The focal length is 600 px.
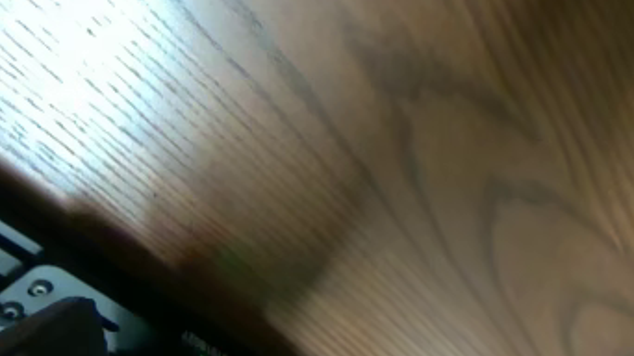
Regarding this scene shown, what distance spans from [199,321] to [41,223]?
99 millimetres

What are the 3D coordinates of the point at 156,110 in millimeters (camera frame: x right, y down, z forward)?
(-69, -30, 267)

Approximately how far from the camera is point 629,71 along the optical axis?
0.275 metres

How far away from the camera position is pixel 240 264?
0.326m

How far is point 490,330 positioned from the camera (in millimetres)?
384

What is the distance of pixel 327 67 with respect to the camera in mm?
261

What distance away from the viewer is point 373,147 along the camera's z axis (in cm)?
28.9

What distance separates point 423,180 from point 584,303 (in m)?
0.159

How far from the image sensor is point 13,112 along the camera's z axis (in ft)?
0.857

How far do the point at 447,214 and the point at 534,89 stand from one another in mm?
82

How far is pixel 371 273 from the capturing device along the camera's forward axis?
34.1 centimetres

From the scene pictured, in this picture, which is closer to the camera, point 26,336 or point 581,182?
point 26,336

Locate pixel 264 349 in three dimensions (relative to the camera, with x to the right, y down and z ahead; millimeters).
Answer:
(-30, 100, 369)

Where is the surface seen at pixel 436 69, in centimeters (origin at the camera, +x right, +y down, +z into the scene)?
(5.4, -4.9, 26.6)

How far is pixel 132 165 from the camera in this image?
283 millimetres

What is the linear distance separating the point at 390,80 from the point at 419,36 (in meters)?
0.025

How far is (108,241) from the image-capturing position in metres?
0.308

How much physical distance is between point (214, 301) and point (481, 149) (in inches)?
6.51

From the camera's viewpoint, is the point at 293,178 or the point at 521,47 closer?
the point at 521,47

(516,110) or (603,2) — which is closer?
(603,2)

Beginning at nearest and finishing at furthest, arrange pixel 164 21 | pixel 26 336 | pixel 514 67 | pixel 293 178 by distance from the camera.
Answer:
pixel 26 336
pixel 164 21
pixel 514 67
pixel 293 178

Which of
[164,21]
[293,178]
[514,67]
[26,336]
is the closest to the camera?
[26,336]

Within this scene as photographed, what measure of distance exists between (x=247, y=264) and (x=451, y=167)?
0.387ft
